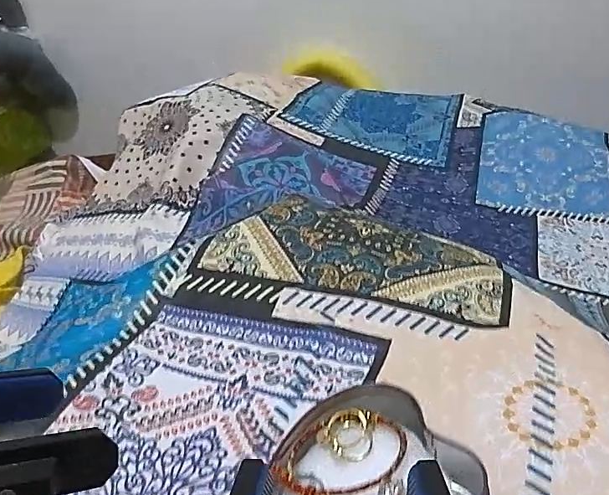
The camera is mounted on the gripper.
Is the tin at (467, 475) less than 90 millimetres out from the lens? Answer: no
Say how far the tin at (467, 475) is from the spot at pixel (143, 106). Answer in millimetres. Tell me briefly. Answer: That's roughly 714 millimetres.
depth from camera for the spot at pixel (8, 23)
Answer in millimetres. Tell me briefly. Answer: I'd estimate 1452 millimetres.
Check whether the spot at pixel (348, 55) lies at a greater depth than the spot at pixel (386, 191). Answer: yes
Give me the range from the camera to the spot at pixel (576, 345). Answer in millimetres. Tell me briefly. Answer: Approximately 302 millimetres.
What distance separates the spot at pixel (143, 106) from the camera in millimetres? Tell me briefly. Answer: It's about 751 millimetres away.
Please report the distance between the lens and the spot at pixel (417, 51). Answer in millimetres. Tell me briefly. Answer: Close to 1346 millimetres.
Estimate the camera's range to the spot at pixel (5, 89). Answer in millimetres. Tell me briefly. Answer: It's about 1468 millimetres away.
